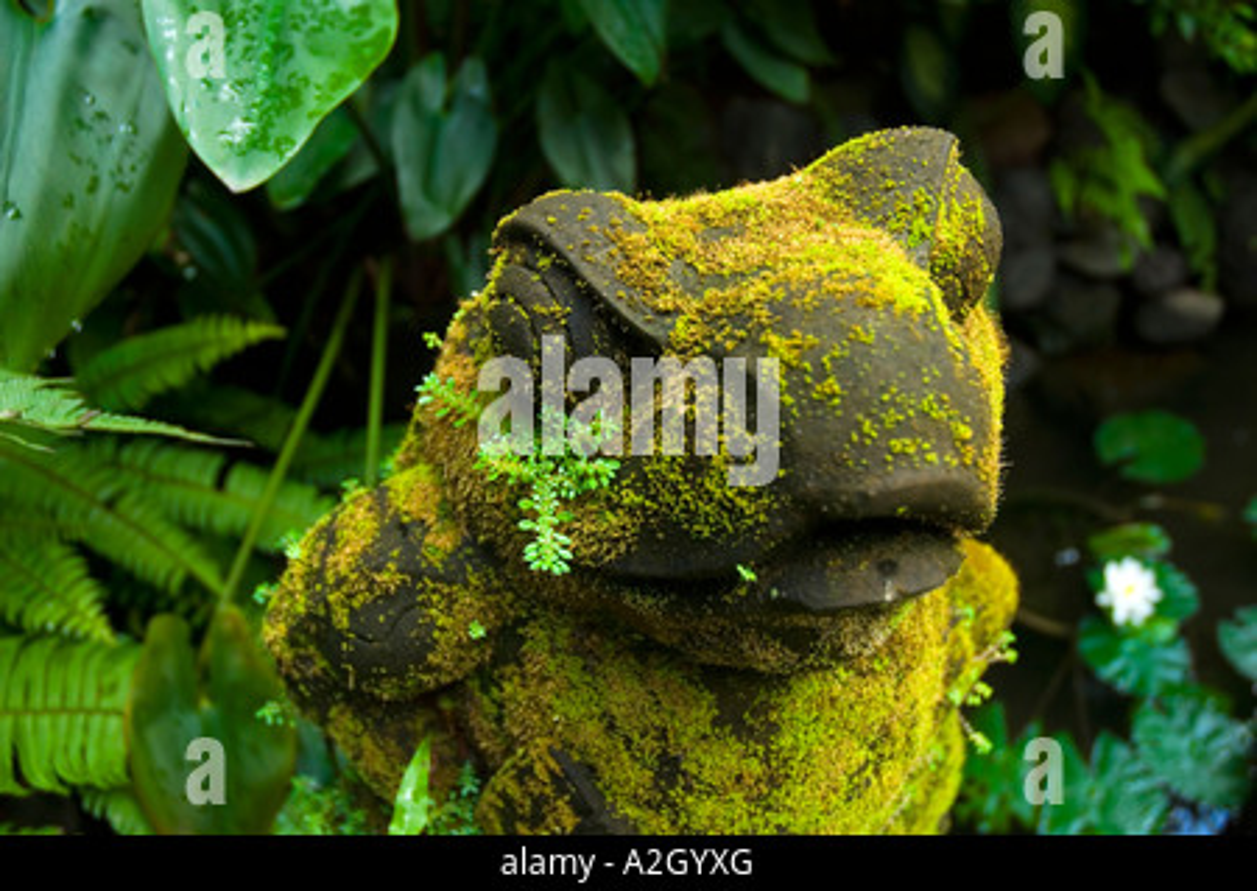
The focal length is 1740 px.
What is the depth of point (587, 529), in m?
0.603
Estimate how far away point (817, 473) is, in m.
0.567
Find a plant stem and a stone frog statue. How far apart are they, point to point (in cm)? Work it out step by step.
Plant stem: pixel (294, 437), depth ~ 98.1 cm
Stone frog statue: pixel (680, 554), depth ~ 58.9 cm
Difference across the image ~ 21.0 cm
Depth difference = 98.1 - 58.9 = 39.2 cm
Total distance = sqrt(difference across the image**2 + depth difference**2) = sqrt(21.0**2 + 39.2**2) = 44.5 cm
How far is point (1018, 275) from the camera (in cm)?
143.3
